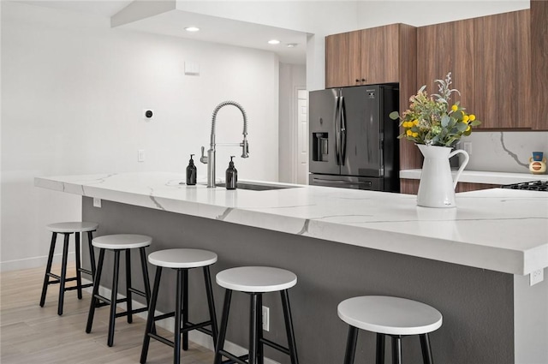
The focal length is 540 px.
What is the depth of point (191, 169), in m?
3.283
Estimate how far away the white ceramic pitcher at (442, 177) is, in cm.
214.3
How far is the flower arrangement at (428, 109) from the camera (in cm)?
208.8
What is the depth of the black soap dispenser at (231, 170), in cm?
302.1
